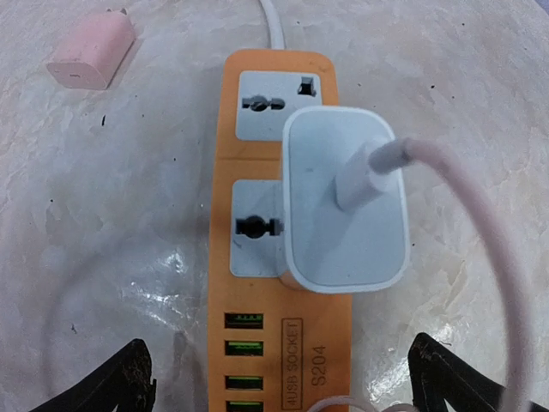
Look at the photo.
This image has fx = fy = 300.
Q: Suppose the orange power strip and the pink charger swapped spots. In the image, which side of the pink charger would the orange power strip then be on: left or right?
A: left
Q: If the pink charger were knocked straight sideways toward the farther of the photo's left and right edges, which edge would it head for, right or left?
A: right
Q: Scanning upward from the bottom edge of the image, which of the pink charger or the orange power strip do you hit last?
A: the pink charger
